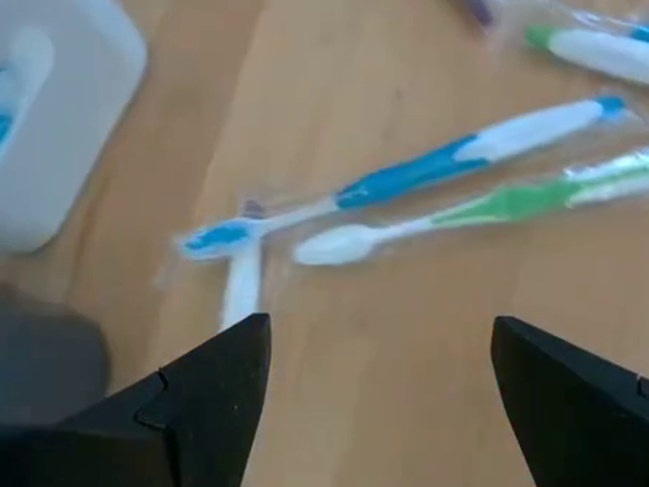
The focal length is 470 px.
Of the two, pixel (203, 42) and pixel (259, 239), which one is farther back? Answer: pixel (203, 42)
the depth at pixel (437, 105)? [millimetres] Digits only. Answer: 198
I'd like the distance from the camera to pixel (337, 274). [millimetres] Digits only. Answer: 195
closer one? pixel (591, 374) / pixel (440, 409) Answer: pixel (591, 374)
